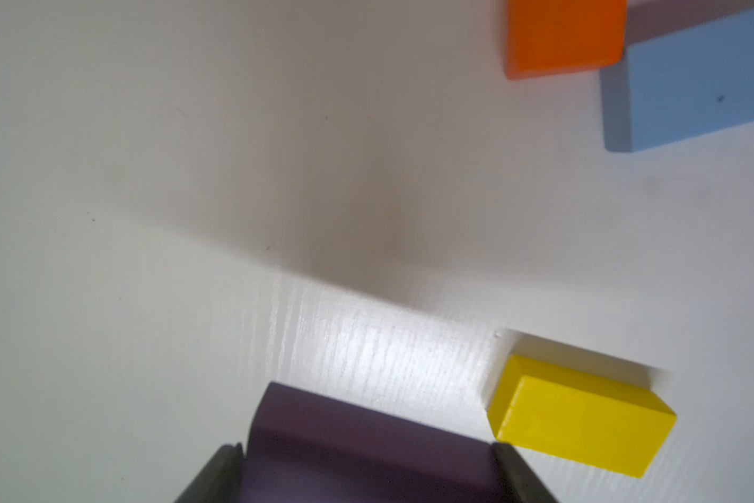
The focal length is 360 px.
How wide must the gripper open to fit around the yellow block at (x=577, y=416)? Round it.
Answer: about 3 centimetres
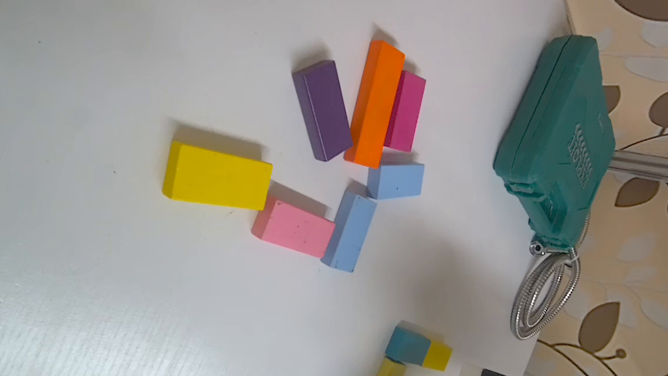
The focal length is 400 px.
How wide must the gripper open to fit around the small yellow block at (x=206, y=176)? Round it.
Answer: about 3 centimetres
